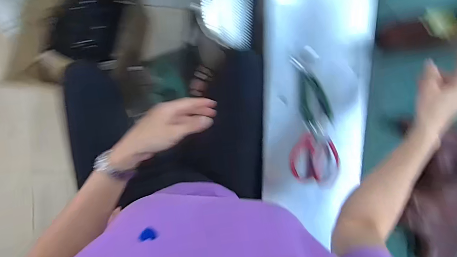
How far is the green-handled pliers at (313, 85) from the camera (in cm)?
57.6
